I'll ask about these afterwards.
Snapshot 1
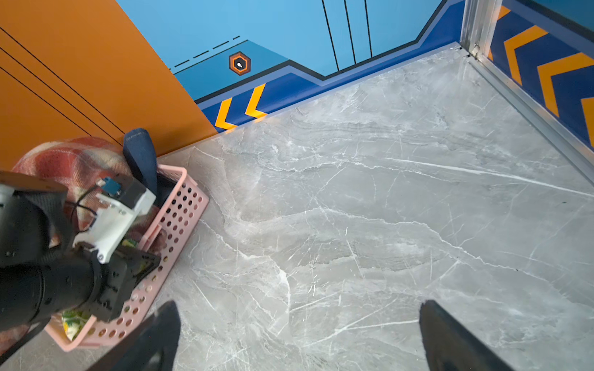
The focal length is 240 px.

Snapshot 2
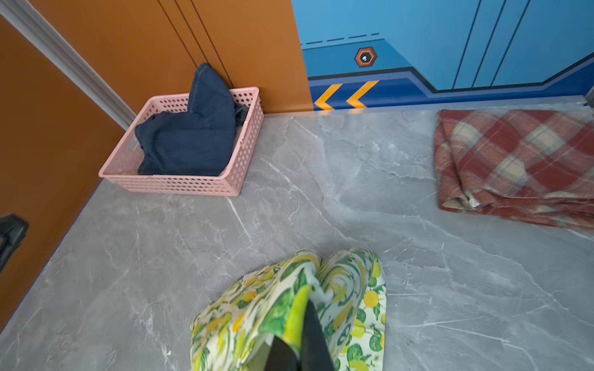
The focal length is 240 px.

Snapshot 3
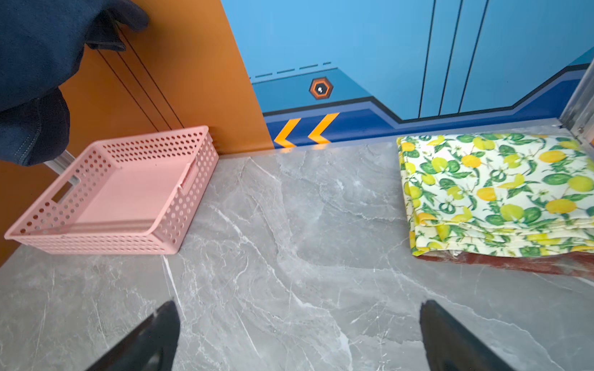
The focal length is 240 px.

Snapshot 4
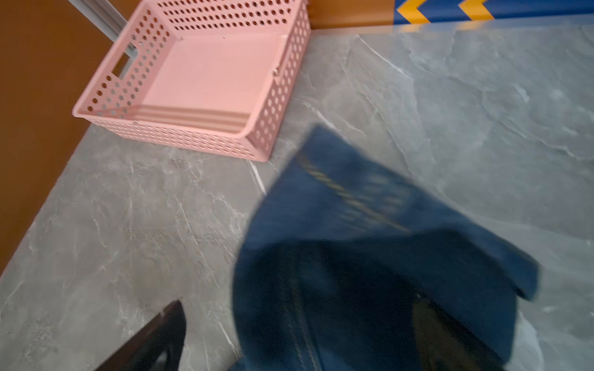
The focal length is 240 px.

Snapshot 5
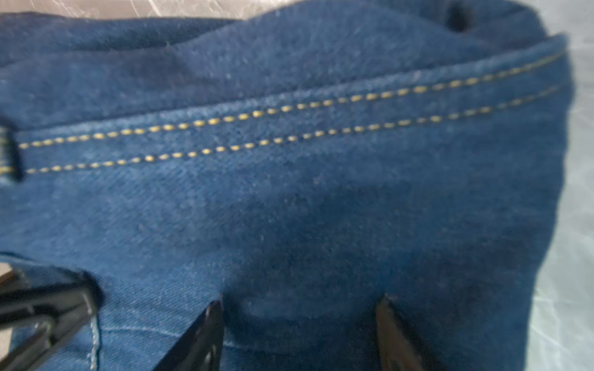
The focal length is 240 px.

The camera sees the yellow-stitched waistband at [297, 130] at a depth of 0.08 m.
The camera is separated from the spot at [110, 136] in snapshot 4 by 0.47 m.
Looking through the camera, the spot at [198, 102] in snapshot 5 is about 0.07 m away.
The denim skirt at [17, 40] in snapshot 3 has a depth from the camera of 0.26 m.
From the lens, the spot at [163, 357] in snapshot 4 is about 0.08 m away.
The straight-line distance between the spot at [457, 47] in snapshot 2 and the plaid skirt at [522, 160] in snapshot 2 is 0.23 m.
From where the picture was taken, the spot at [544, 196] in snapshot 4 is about 0.24 m away.
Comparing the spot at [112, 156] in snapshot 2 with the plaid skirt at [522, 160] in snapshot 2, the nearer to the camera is the plaid skirt at [522, 160] in snapshot 2.
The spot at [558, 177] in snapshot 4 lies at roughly 0.24 m from the camera.
